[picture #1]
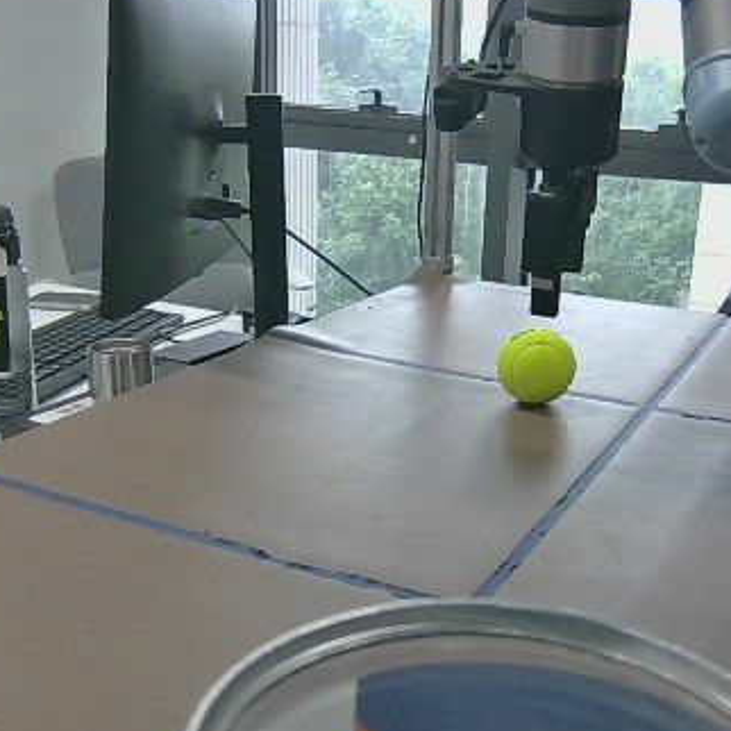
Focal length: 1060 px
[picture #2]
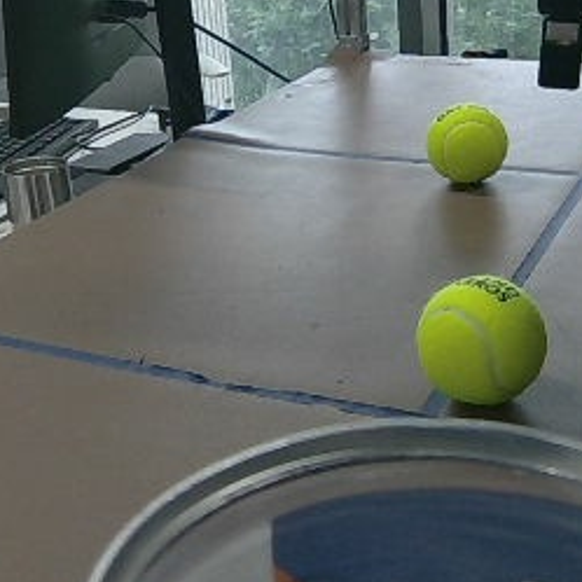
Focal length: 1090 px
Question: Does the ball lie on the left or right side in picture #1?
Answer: right

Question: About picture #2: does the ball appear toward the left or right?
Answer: right

